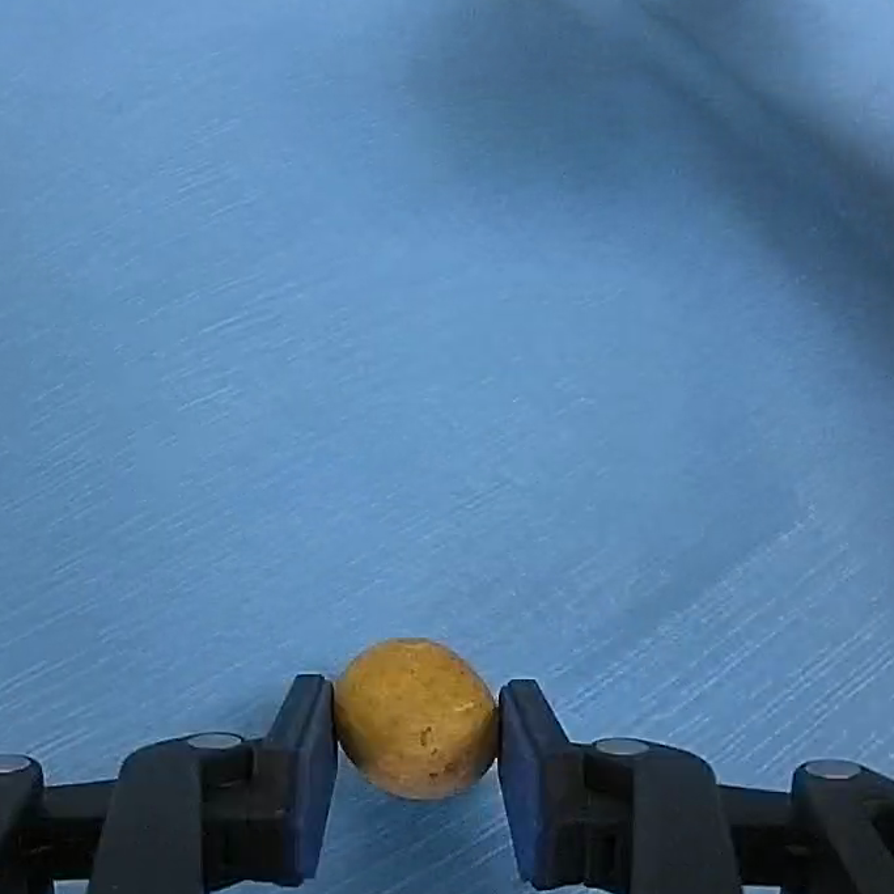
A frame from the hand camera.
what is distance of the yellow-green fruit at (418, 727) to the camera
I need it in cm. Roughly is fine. About 14 cm from the camera.
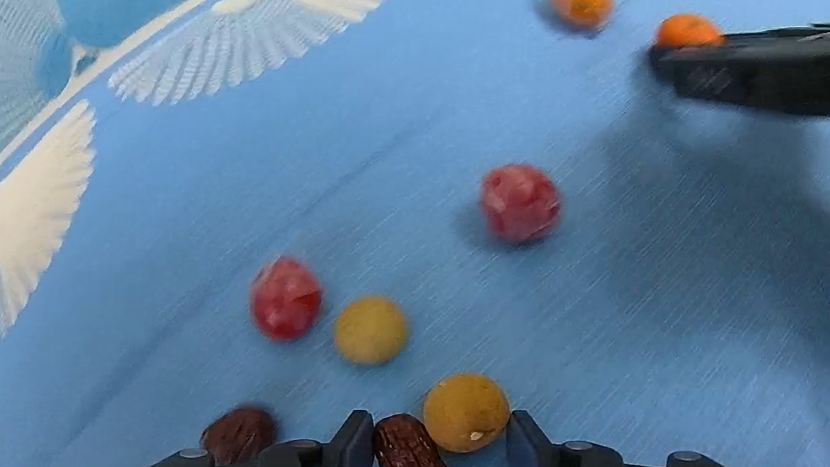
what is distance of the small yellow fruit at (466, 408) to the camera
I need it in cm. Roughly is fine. About 15 cm from the camera.
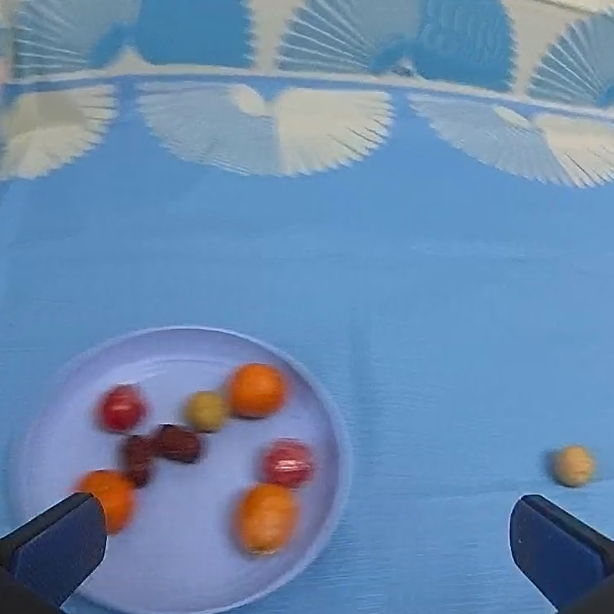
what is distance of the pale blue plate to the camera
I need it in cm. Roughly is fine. About 33 cm from the camera.
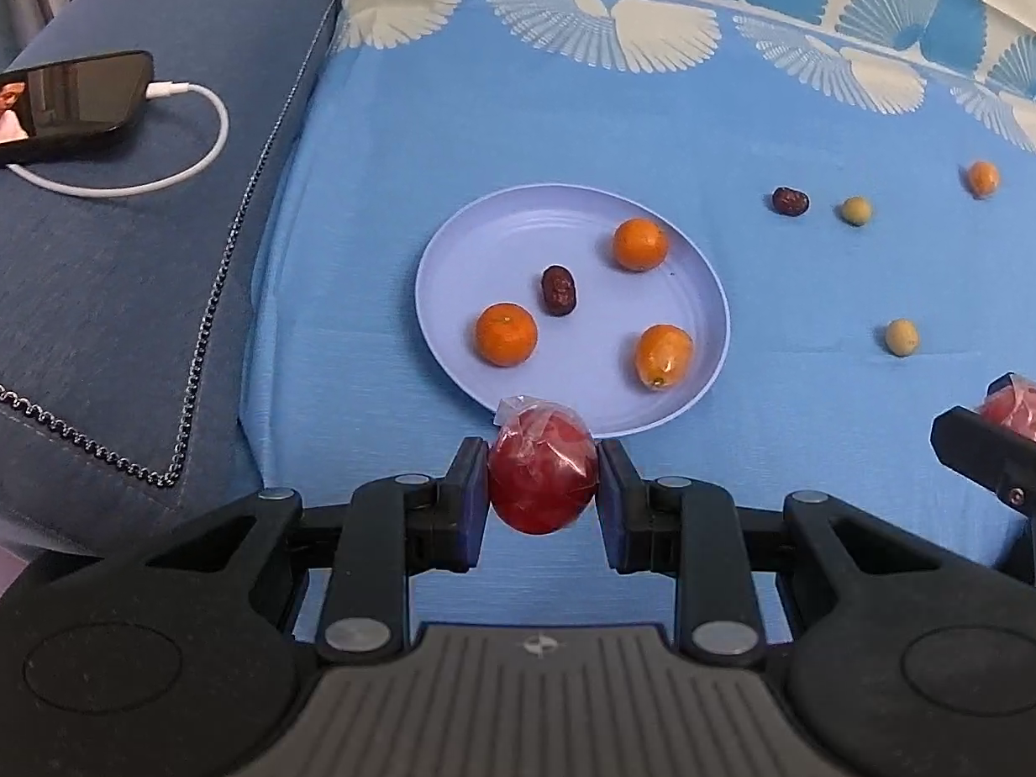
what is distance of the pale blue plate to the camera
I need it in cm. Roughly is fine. About 42 cm from the camera.
